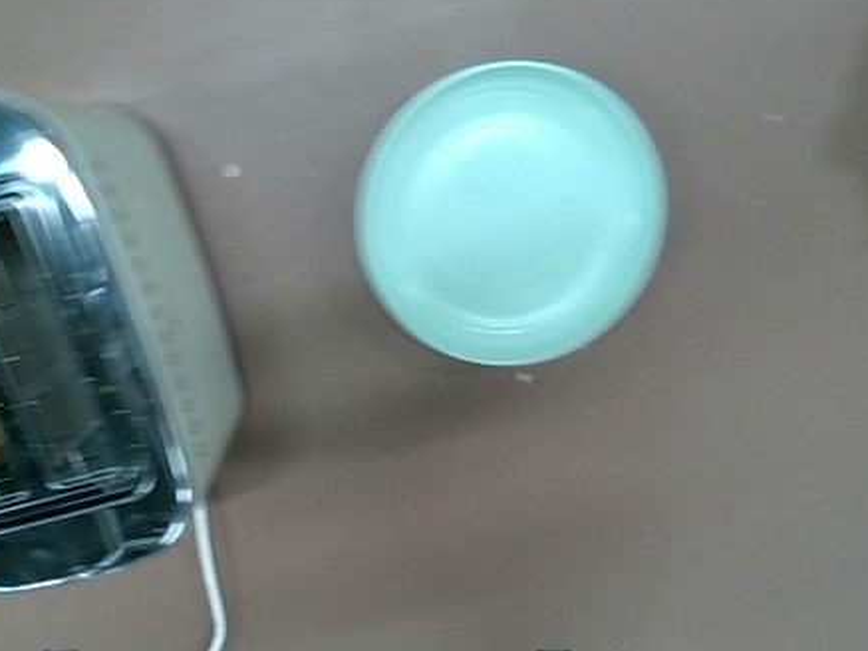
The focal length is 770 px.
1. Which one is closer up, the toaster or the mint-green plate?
Comparing how far the toaster and the mint-green plate are from the camera, the nearer is the toaster.
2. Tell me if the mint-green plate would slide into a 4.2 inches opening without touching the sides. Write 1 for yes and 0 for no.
0
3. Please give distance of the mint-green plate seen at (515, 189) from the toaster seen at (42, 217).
The actual distance between the mint-green plate seen at (515, 189) and the toaster seen at (42, 217) is close to 12.1 inches.
